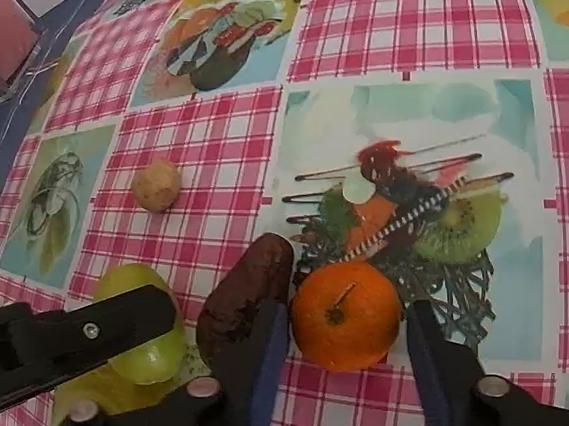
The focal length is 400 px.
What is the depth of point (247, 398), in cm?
7.5
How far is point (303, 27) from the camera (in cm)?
21.2
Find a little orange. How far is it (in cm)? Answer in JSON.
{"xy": [345, 306], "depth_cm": 11.7}
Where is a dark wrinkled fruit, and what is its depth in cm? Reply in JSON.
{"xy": [262, 274], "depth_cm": 13.9}
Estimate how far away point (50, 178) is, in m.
0.246
